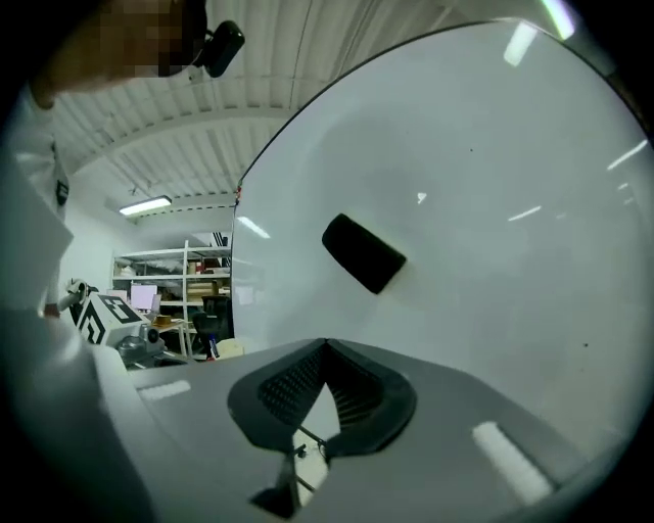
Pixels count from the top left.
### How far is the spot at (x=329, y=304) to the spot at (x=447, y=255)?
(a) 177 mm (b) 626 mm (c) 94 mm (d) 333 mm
(a) 177 mm

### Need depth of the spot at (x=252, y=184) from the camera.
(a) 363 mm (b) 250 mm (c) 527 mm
(c) 527 mm

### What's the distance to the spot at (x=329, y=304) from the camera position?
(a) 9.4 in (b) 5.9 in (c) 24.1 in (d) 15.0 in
(a) 9.4 in

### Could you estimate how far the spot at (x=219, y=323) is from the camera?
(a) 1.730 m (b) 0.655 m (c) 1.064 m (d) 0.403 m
(c) 1.064 m

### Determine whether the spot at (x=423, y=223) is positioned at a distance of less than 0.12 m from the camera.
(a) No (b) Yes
(a) No

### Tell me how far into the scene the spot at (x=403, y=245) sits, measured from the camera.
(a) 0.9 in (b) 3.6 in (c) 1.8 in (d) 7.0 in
(d) 7.0 in

